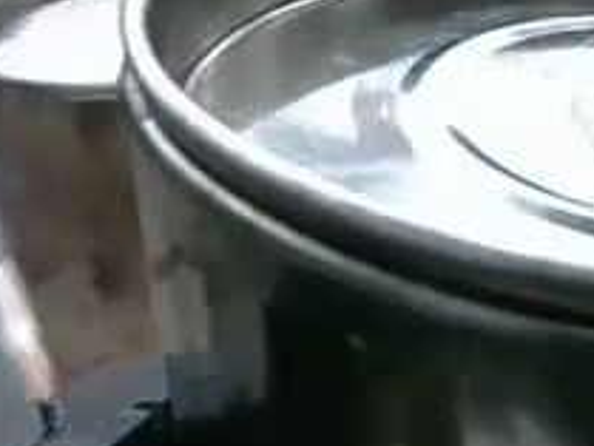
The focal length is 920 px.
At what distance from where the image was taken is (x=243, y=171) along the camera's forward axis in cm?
5.9

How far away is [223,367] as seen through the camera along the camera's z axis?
0.068m

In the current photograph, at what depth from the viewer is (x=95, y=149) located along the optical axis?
0.550ft

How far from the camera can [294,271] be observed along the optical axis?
5.7cm

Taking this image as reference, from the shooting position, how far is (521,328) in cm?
4.9

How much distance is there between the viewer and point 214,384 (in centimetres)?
7.0

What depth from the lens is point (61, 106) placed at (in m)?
0.166

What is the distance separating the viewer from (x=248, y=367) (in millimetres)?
65
